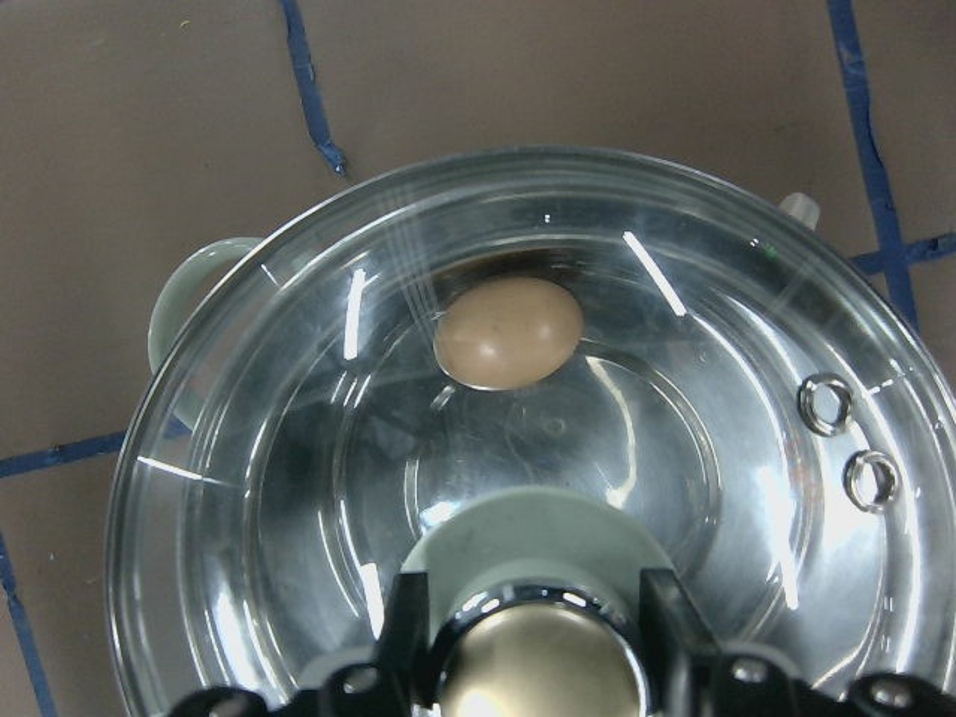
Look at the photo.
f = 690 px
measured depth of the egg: 24.7cm
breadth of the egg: 5.3cm
